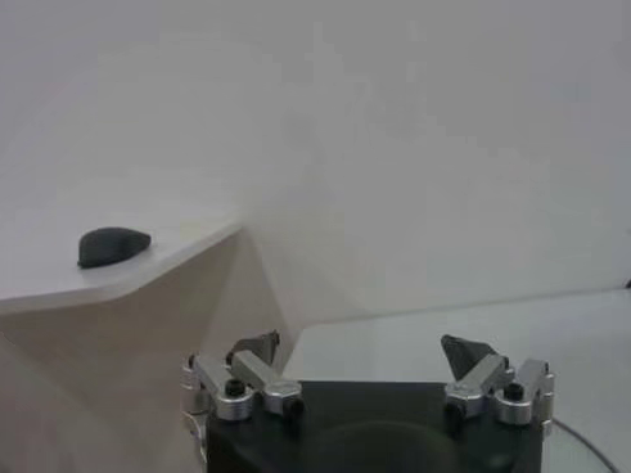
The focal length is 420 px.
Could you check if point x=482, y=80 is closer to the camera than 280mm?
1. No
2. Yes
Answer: 1
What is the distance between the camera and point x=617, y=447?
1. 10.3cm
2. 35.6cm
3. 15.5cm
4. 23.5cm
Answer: 2
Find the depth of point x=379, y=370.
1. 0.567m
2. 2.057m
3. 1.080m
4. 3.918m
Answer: 1
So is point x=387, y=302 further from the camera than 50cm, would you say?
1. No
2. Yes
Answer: 2
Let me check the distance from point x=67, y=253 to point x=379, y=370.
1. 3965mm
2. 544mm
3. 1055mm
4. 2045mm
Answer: 2
